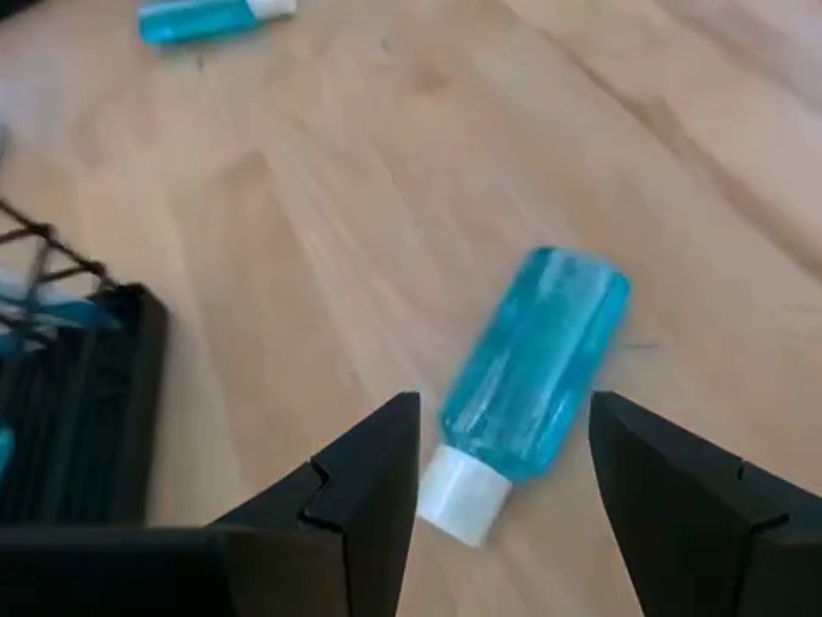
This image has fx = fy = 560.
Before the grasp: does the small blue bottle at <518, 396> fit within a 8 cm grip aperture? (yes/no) Yes
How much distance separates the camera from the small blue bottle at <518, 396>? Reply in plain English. Looking through the camera, the small blue bottle at <518, 396> is about 15.2 cm away.
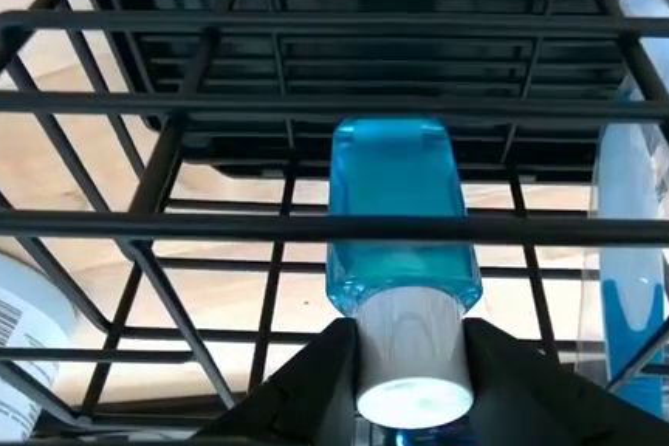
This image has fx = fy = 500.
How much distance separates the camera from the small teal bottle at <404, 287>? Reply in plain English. Looking through the camera, the small teal bottle at <404, 287> is about 10.0 cm away.
